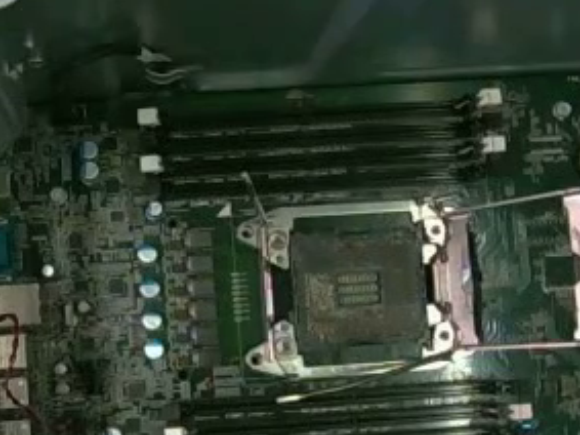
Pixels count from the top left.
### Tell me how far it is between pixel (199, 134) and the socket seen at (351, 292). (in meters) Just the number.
0.097

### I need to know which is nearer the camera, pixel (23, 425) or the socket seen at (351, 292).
pixel (23, 425)

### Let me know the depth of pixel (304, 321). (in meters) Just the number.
0.360

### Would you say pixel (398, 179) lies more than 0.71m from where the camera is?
No

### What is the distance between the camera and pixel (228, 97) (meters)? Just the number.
0.372

